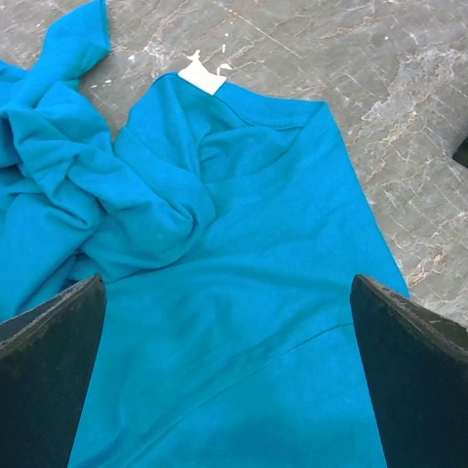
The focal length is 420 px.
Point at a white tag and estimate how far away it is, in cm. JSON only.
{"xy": [202, 75], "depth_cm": 27.3}
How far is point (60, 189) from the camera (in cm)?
22.0
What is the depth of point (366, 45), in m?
0.309
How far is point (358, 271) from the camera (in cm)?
24.1
